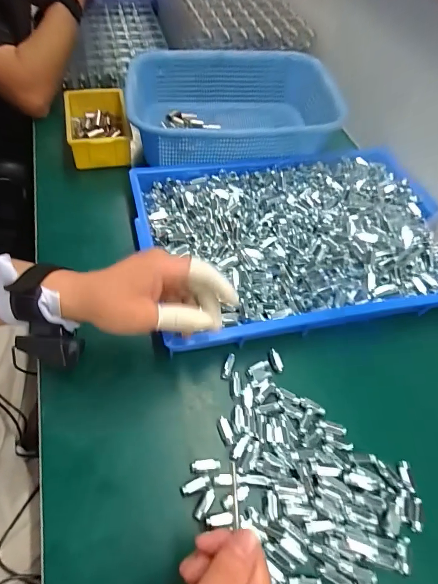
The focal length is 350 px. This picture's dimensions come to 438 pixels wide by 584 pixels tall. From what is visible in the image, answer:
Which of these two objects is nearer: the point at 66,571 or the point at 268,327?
the point at 66,571

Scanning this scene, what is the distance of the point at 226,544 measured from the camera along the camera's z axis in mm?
243

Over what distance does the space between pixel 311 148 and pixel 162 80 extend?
0.299m

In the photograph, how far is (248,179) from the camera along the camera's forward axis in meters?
0.528

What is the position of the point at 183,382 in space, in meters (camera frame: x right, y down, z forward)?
(-0.041, 0.102, 0.382)

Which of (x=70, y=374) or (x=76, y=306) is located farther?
(x=70, y=374)

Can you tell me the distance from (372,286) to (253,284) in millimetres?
154

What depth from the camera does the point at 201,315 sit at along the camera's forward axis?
0.992 ft

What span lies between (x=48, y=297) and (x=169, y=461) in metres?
0.195

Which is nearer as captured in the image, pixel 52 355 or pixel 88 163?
pixel 52 355

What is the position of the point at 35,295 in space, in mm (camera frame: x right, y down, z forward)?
(-164, 3, 292)

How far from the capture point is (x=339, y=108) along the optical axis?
0.668m

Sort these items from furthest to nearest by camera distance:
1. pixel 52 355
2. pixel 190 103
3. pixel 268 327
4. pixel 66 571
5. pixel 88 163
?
pixel 190 103 → pixel 88 163 → pixel 268 327 → pixel 52 355 → pixel 66 571

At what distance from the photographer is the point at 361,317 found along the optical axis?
1.423ft

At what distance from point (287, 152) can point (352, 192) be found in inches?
4.59

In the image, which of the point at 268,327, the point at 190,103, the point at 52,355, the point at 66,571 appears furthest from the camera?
the point at 190,103

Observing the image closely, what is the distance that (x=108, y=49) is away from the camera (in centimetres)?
75.3

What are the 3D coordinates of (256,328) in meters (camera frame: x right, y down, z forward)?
(0.039, 0.041, 0.388)

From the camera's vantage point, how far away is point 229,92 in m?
0.686

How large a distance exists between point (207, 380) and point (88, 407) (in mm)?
131

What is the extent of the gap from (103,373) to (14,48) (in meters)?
0.587

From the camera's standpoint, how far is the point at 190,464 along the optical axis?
333mm

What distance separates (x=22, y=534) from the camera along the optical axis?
34.6 centimetres
